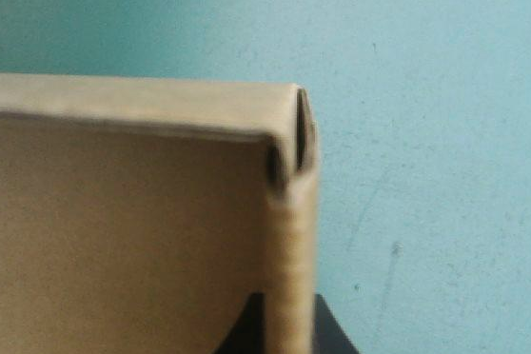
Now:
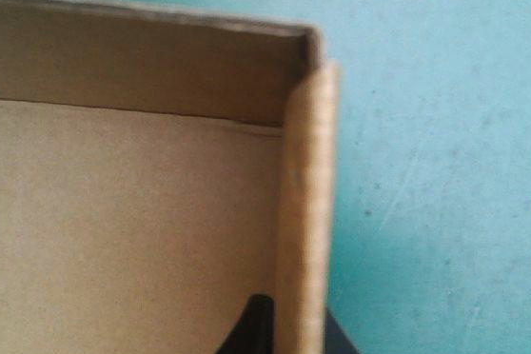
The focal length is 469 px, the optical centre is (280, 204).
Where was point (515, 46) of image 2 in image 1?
[316, 83]
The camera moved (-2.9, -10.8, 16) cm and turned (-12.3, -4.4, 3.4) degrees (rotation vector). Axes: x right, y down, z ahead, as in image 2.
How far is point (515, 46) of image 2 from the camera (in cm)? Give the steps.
Same point in image 1: (316, 83)
Lens distortion: small
With the camera's turn undone = (316, 83) rotated by (12.3, 4.4, -3.4) degrees = (346, -38)
Shift in x = 346 - 515 = -169 px
Pixels from centre = 346 - 280 = 66 px
Depth = (focal length * move right - pixels from centre * move ahead) / shift = (469 * (-2.9) - 66 * 16) / (-169) = (-1360.1 - 1056) / (-169) = -2416.1 / (-169) = 14.3 cm
